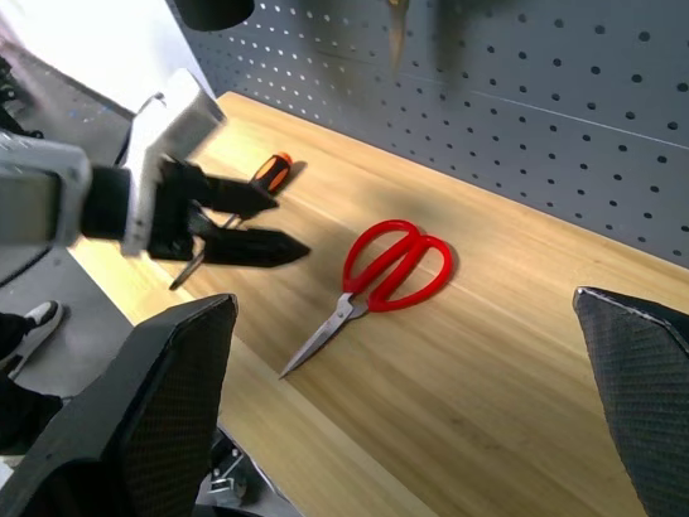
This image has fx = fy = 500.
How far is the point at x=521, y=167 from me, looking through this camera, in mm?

433 millimetres from the camera.

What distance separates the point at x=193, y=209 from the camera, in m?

0.332 metres from the camera.

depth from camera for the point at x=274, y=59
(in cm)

It's roughly 60.5 centimetres from the lens.

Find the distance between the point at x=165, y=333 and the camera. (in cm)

Approximately 7.7 centimetres.

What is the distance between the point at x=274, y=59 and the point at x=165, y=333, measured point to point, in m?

Around 0.587 metres.

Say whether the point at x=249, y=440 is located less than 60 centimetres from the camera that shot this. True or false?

True

